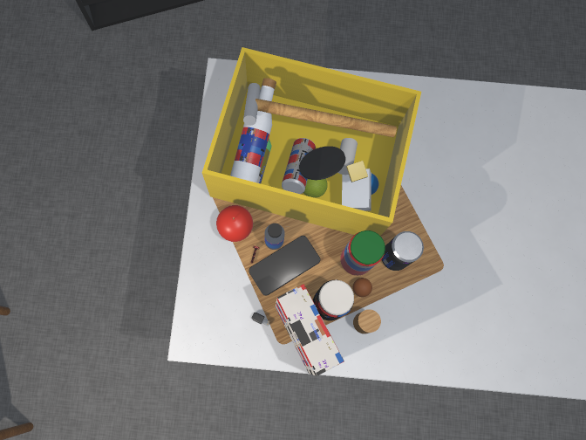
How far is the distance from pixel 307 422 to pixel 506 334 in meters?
0.768

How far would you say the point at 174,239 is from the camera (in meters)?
1.848

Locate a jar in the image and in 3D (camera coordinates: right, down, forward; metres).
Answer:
(363, 252), at (0.141, 0.066, 1.094)

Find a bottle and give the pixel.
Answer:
(255, 140)

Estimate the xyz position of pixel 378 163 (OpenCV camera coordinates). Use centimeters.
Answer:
(20.3, -13.5, 130.1)

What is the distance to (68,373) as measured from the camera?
5.652 feet

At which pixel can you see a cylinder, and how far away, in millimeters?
(349, 153), 1193 millimeters

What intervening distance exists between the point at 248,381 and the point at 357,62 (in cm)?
122.2

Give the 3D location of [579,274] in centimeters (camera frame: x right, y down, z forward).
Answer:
(65.4, 12.4, 126.1)

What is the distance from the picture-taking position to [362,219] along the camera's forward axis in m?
1.125

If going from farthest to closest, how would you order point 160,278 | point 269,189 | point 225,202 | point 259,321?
point 160,278 > point 225,202 > point 259,321 > point 269,189

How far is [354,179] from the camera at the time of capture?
3.748 feet

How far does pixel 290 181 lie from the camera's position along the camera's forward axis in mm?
1168

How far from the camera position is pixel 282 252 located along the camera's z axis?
1.231 metres

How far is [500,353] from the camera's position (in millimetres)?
1208

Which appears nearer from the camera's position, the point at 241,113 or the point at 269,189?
the point at 269,189

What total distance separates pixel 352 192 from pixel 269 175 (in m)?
0.209

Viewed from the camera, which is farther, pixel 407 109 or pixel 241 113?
pixel 241 113

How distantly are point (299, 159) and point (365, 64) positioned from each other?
997 mm

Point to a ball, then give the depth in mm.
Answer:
[362, 287], 1186 mm

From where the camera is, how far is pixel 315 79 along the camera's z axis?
121.0cm
